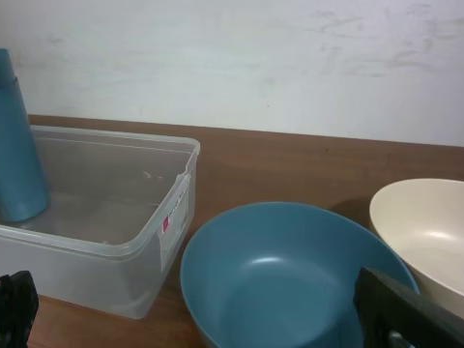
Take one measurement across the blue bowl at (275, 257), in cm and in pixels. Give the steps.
True span ≈ 16.5 cm
Edges: (181, 275), (411, 275)
Span in the image = 411 - 181 = 230 px
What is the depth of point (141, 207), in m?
0.42
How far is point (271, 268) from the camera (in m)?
0.31
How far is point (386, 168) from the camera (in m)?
0.48
